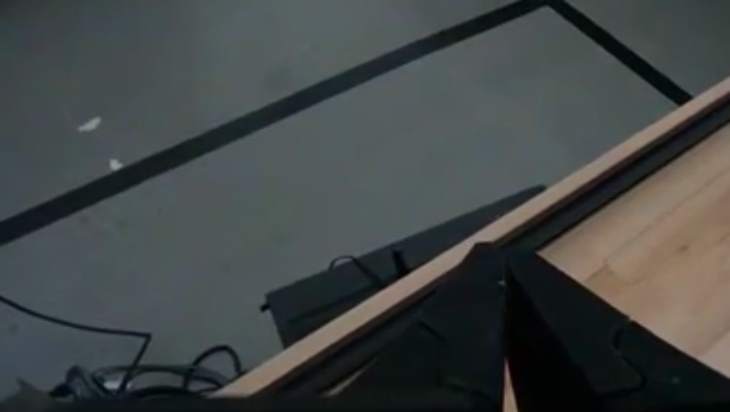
Relative to the camera, the point at column 323, row 126 sits at a depth of 177 cm.
The distance from the camera to the point at column 281, row 131 is 176 cm.
Seen from the camera, the point at column 638, row 16 lies at a depth of 205 cm.
